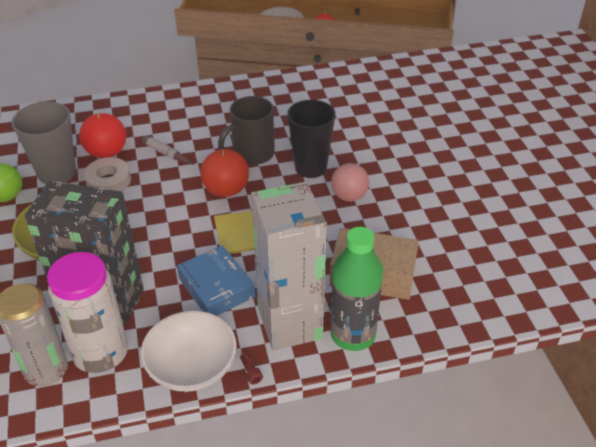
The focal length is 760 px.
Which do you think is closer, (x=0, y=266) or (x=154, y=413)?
(x=154, y=413)

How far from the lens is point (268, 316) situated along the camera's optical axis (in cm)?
91.9

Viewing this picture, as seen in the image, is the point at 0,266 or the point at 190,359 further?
the point at 0,266

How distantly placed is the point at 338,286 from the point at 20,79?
2.271 metres

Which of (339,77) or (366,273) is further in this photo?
(339,77)

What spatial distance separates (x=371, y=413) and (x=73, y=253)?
1.094 meters

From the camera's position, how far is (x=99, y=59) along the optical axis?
2891 millimetres

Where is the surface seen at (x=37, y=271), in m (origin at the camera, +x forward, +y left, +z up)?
(1.046, 0.359, -0.066)

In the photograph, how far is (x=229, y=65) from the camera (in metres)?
2.711

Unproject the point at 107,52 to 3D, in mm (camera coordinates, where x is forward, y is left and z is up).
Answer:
(2924, 735, 659)

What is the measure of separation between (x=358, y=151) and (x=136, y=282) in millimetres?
440

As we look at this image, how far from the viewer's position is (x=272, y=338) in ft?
3.053

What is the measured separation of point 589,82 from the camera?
4.515ft

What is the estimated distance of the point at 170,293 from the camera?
1.016 m

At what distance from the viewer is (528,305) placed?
100.0 cm

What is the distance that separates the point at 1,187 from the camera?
1112mm

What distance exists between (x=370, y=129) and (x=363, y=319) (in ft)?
1.512
